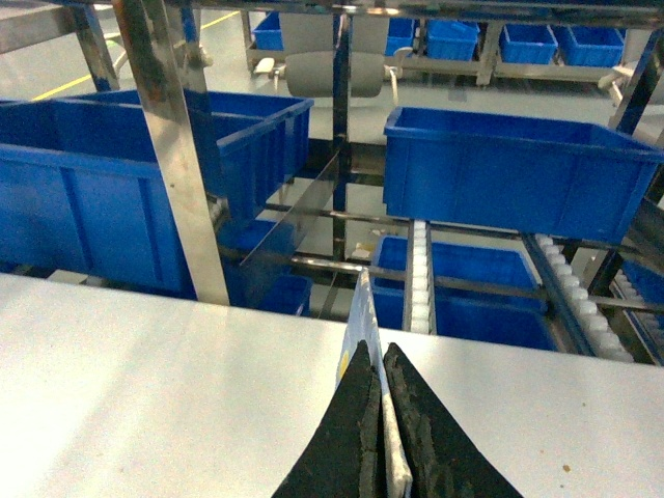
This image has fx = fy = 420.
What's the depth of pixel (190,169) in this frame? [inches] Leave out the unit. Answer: 13.5
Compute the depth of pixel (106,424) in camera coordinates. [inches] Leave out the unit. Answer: 13.2
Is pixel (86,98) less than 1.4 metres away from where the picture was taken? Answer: yes
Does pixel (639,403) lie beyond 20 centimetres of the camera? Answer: yes
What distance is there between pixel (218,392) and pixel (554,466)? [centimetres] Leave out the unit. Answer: 27.3
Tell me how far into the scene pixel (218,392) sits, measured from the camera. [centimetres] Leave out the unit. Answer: 35.9
